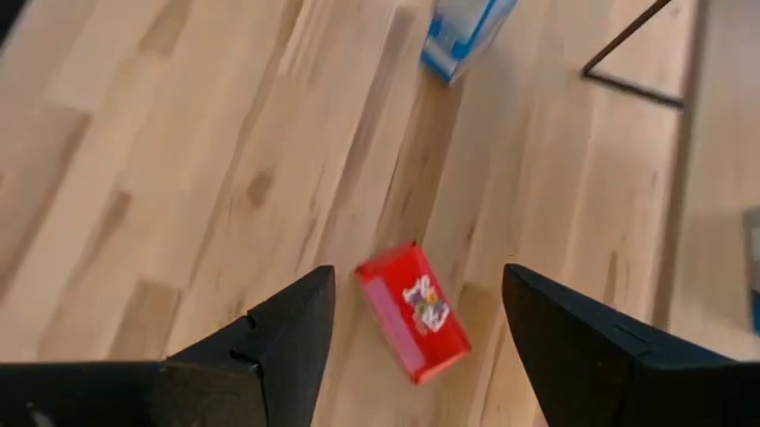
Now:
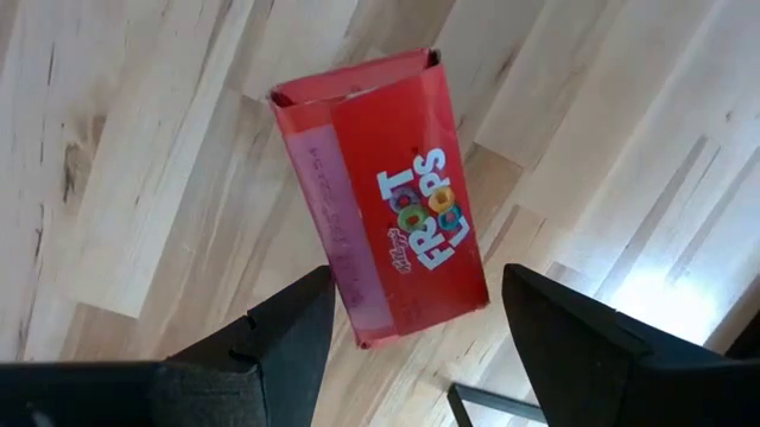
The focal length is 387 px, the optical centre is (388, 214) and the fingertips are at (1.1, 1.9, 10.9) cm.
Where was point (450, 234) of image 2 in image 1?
[440, 313]
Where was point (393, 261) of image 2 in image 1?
[418, 330]
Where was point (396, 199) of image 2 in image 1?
[412, 301]
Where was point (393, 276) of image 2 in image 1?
[420, 338]
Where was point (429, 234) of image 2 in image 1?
[430, 314]
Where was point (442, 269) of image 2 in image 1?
[441, 331]
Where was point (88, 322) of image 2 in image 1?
out of view
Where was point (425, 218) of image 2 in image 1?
[427, 307]
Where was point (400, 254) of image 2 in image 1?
[420, 325]
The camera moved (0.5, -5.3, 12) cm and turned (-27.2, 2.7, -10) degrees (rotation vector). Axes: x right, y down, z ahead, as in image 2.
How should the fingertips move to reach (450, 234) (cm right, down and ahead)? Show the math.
Match in image 1: (440, 313)
Lens distortion: small
Corrected for the turn = (440, 313) rotated by (27.2, -2.7, 10) degrees = (419, 133)
Disparity in y = 133 - 234 = -101 px
Pixels from centre = 133 - 214 = -81 px
Depth = (focal length × move down - pixels from centre × move ahead) / disparity = (387 × (-5.3) - (-81) × 12) / (-101) = (-2051.1 - (-972)) / (-101) = -1079.1 / (-101) = 10.7 cm
Right of the camera = (x - centre x) × depth / focal length = (450 - 388) × 10.7 / 387 = 1.7 cm
Down from the camera = (y - centre y) × depth / focal length = (234 - 214) × 10.7 / 387 = 0.6 cm
Offset = (right, down, depth) - fingertips = (1.7, 0.6, 10.7) - (1.1, 1.9, 10.9) = (0.6, -1.3, -0.2) cm
Would the fingertips close on that exact spot? maybe
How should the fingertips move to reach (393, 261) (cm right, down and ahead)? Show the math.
Match in image 1: (418, 330)
Lens distortion: small
Corrected for the turn = (418, 330) rotated by (27.2, -2.7, 10) degrees = (395, 145)
Disparity in y = 145 - 261 = -116 px
Pixels from centre = 145 - 214 = -69 px
Depth = (focal length × move down - pixels from centre × move ahead) / disparity = (387 × (-5.3) - (-69) × 12) / (-116) = (-2051.1 - (-828)) / (-116) = -1223.1 / (-116) = 10.5 cm
Right of the camera = (x - centre x) × depth / focal length = (393 - 388) × 10.5 / 387 = 0.1 cm
Down from the camera = (y - centre y) × depth / focal length = (261 - 214) × 10.5 / 387 = 1.3 cm
Offset = (right, down, depth) - fingertips = (0.1, 1.3, 10.5) - (1.1, 1.9, 10.9) = (-1.0, -0.6, -0.4) cm
Would the fingertips close on that exact spot? yes
